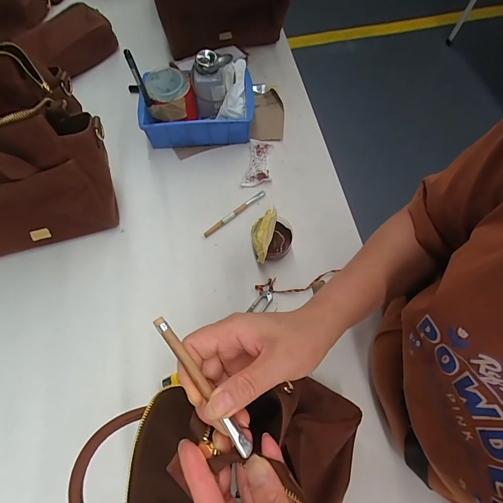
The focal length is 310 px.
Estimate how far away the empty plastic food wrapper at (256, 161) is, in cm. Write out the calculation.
Edges: (263, 141), (253, 187)
True span ≈ 8.4 cm
Apparent span = sqrt((263 - 253)^2 + (187 - 141)^2) = 47 px
Depth = focal length * true span / apparent span = 310 * 8.4 / 47 = 55.4 cm
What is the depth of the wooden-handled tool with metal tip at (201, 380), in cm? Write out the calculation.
Edges: (159, 317), (250, 454)
True span ≈ 11.4 cm
Apparent span = sqrt((250 - 159)^2 + (454 - 317)^2) = 164 px
Depth = focal length * true span / apparent span = 310 * 11.4 / 164 = 21.5 cm
